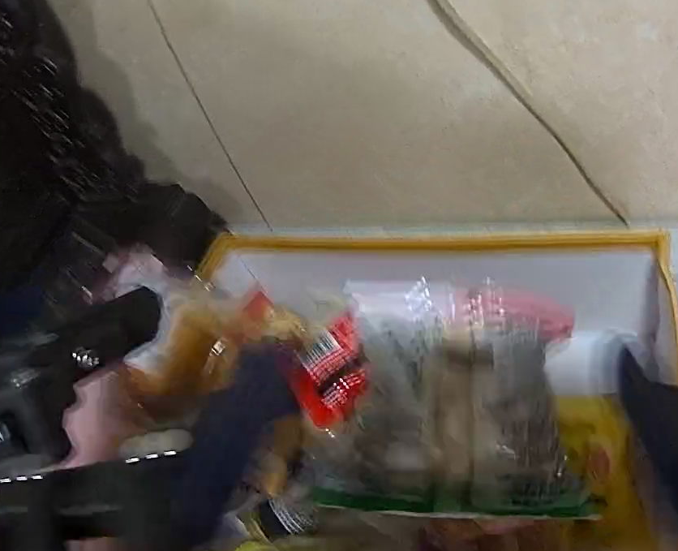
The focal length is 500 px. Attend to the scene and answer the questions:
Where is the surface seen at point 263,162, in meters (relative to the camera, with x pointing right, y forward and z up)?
(-0.081, 0.512, 0.115)

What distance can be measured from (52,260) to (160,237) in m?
0.153

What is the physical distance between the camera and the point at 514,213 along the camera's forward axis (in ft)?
1.465

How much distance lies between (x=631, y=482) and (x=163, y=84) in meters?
0.529

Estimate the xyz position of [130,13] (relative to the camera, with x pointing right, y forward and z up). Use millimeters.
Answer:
(-220, 413, 242)

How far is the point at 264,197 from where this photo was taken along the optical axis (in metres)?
0.557

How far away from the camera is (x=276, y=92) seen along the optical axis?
1.413 feet

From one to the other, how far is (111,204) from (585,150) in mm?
495

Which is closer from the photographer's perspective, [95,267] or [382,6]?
[382,6]

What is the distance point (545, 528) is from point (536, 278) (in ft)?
0.521

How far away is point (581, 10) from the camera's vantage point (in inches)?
10.78

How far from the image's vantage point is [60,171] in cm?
52.6

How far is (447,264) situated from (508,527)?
170mm

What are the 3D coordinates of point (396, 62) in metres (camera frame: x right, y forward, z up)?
(0.041, 0.365, 0.166)

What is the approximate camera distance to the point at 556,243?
27.3cm

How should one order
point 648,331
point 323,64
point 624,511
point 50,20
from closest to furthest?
point 624,511 → point 648,331 → point 323,64 → point 50,20

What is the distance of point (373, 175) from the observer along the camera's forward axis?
0.472m

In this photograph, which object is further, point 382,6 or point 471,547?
point 382,6

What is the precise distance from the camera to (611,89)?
31.1cm

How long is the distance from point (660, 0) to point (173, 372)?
1.405 ft

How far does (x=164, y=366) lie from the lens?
1.124 ft

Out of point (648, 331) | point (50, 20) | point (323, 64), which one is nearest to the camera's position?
point (648, 331)

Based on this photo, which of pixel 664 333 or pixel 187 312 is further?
pixel 187 312
